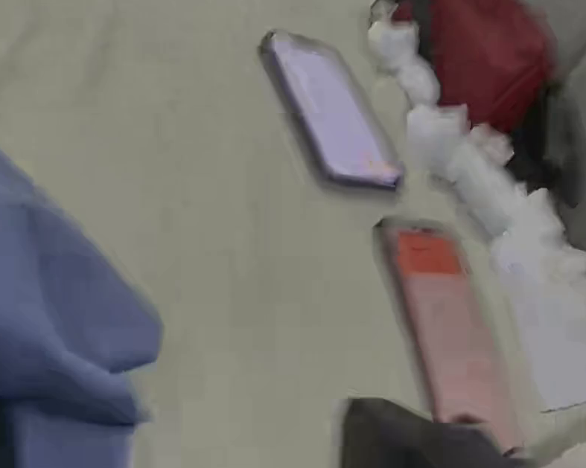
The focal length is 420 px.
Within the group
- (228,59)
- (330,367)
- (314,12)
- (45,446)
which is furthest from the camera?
(314,12)

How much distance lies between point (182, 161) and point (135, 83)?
55mm

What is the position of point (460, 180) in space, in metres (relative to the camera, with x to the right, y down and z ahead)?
(0.135, -0.040, 0.326)

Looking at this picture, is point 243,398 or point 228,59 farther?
point 228,59

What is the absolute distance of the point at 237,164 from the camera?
206 millimetres

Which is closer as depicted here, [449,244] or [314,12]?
[449,244]

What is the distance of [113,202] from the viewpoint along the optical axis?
0.15 m

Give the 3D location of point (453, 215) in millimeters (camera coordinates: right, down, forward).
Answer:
(120, -12, 306)

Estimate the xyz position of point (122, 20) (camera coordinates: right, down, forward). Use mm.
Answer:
(-101, -135, 227)

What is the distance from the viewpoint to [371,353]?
18.7 centimetres

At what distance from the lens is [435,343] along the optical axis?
207mm

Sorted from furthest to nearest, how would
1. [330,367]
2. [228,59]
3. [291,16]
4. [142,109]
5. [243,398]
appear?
1. [291,16]
2. [228,59]
3. [142,109]
4. [330,367]
5. [243,398]

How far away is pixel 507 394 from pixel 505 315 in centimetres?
6.0

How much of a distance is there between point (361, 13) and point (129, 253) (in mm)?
503

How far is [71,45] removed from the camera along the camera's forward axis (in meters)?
0.19

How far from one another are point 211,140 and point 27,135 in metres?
0.09

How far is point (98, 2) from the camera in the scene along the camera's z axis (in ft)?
0.74

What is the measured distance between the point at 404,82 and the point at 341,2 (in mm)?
195

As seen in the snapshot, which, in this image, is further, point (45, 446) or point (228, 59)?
point (228, 59)

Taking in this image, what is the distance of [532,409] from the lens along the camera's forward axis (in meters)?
0.23

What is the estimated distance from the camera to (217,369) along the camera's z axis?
14.1cm

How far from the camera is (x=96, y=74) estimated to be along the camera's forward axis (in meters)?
0.18

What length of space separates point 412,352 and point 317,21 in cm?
33.9
